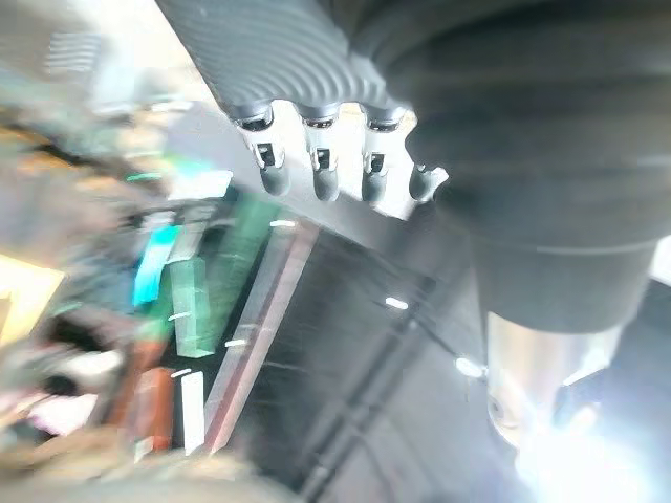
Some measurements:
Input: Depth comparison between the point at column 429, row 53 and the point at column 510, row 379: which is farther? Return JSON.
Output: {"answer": "point at column 510, row 379"}
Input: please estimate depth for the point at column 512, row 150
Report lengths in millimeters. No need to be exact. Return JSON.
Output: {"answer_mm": 68}
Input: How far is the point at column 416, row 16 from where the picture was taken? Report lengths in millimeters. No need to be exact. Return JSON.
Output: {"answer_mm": 58}
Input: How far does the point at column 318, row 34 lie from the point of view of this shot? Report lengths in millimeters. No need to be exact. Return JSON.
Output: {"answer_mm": 71}
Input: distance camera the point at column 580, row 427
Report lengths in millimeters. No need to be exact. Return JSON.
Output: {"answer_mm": 191}
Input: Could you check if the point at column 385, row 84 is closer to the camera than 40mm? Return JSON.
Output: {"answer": false}
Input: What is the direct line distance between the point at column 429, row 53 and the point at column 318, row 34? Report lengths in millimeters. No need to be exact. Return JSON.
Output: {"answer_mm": 25}
